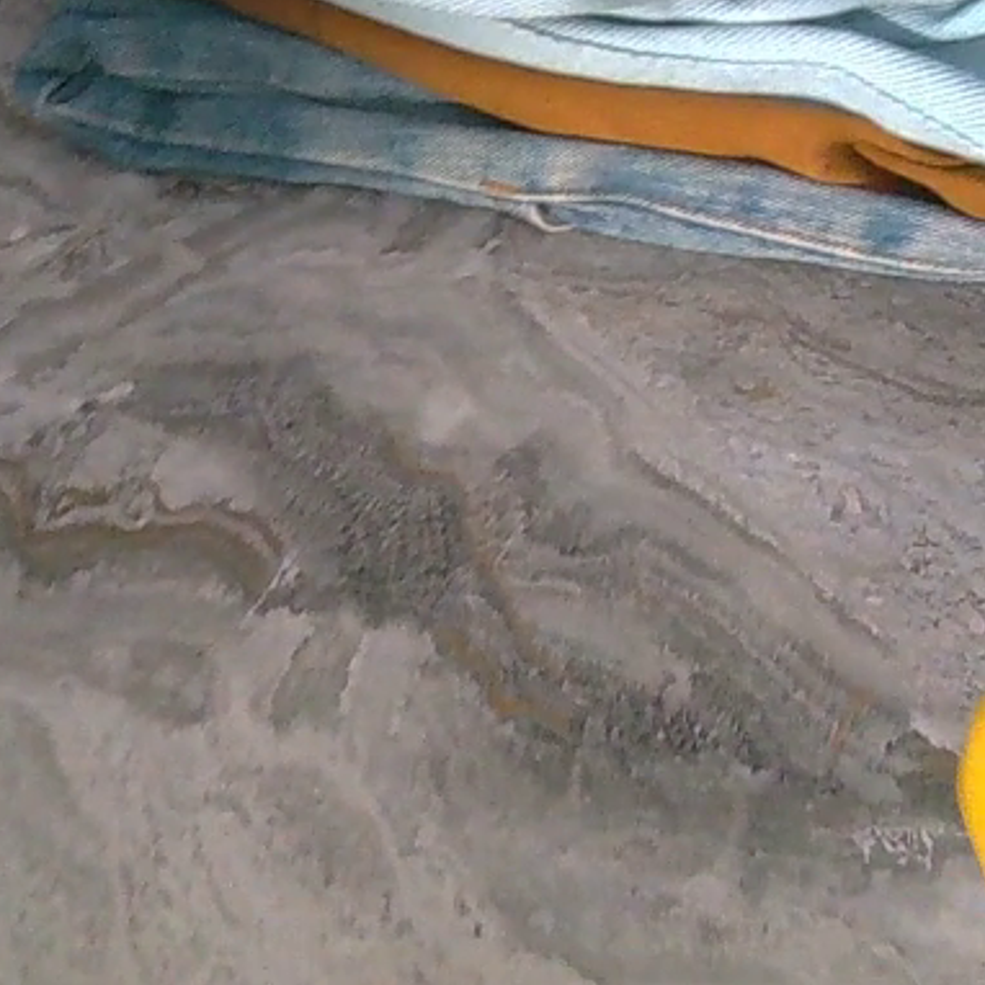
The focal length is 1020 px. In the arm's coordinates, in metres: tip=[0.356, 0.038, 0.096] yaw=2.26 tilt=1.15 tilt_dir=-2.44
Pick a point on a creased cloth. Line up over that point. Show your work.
Creased cloth: pixel (156, 83)
Going straight down, the gripper lands at: (460, 947)
Error right in the image ≈ -0.073 m
Error up in the image ≈ 0.186 m
Image right, in the arm's axes = (cos(yaw), sin(yaw)) = (cos(2.26), sin(2.26)) = (-0.636, 0.772)
Image up, in the arm's axes = (-sin(yaw), cos(yaw)) = (-0.772, -0.636)
Move = error right × image right + error up × image up = -0.073 × (-0.636, 0.772) + 0.186 × (-0.772, -0.636) = (-0.097, -0.175) m
New position = tip + move = (0.356, 0.038) + (-0.097, -0.175) = (0.259, -0.137) m
Distance to move = √((-0.097)² + (-0.175)²) = 0.200 m
Lined up before moving (within 0.02 m)? 0.200 ≥ 0.02, so no
